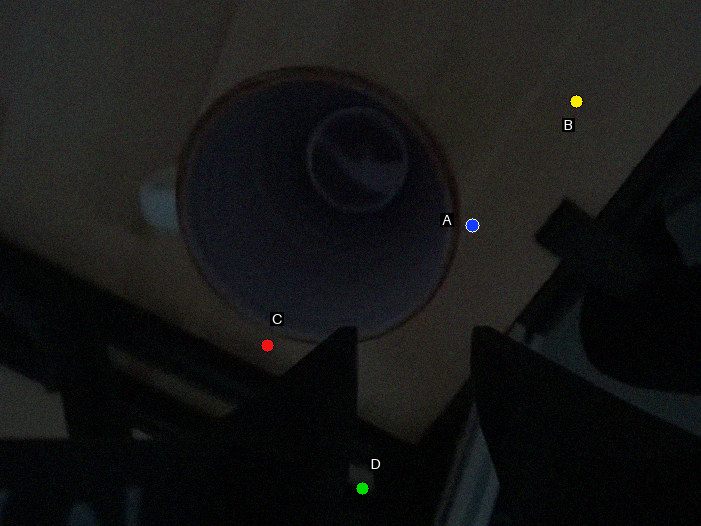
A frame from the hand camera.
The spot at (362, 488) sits 28.8 centimeters from the camera.
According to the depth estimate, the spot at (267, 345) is 27.9 centimeters from the camera.
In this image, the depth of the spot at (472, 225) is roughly 23.8 centimeters.
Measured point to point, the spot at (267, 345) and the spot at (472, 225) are 13.5 centimeters apart.
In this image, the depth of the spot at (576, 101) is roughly 20.9 centimeters.
